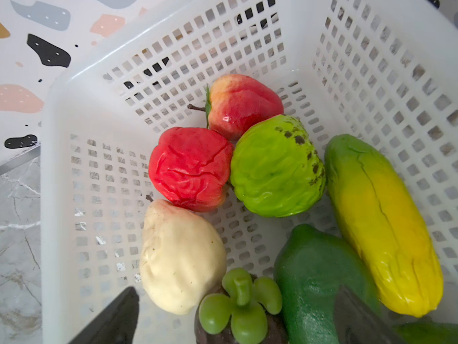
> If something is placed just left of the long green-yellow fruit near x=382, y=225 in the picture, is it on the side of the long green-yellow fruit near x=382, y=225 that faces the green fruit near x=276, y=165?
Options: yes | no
yes
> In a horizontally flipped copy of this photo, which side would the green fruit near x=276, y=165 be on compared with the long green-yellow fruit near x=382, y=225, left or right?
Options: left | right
right
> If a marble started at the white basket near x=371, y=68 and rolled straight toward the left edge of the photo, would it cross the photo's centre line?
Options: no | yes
yes
